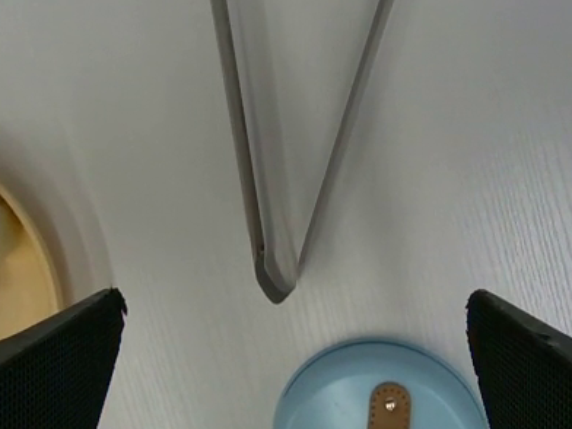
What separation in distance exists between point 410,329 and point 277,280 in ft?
0.233

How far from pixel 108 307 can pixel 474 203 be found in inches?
7.52

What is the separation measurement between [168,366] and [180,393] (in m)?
0.016

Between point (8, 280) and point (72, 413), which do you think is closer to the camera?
point (72, 413)

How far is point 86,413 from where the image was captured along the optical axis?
125 mm

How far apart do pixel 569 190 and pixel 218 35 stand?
0.188 metres

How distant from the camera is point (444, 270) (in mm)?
277

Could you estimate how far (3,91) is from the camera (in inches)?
12.61

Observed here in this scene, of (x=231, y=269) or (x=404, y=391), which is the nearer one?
(x=404, y=391)

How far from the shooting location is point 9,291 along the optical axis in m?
0.321

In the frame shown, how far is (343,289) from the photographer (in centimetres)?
28.8

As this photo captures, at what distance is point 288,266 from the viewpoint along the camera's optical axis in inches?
11.53

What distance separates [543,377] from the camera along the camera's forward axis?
10.1 cm

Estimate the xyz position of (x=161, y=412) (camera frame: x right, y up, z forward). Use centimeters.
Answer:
(-6.8, -10.8, 31.2)

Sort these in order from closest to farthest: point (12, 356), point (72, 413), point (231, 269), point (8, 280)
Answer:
point (12, 356), point (72, 413), point (231, 269), point (8, 280)

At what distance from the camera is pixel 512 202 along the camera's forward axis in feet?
0.883

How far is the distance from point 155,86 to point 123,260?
0.309 feet

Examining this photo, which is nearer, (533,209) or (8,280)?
(533,209)

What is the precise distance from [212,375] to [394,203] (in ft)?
0.435

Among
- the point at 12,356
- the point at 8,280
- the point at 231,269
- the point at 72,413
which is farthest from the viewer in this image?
the point at 8,280

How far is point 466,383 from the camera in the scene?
0.276m

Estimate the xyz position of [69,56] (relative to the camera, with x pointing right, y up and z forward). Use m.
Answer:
(-0.116, 0.085, 0.311)

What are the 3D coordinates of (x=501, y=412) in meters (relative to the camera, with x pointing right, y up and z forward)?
(0.047, -0.043, 0.122)
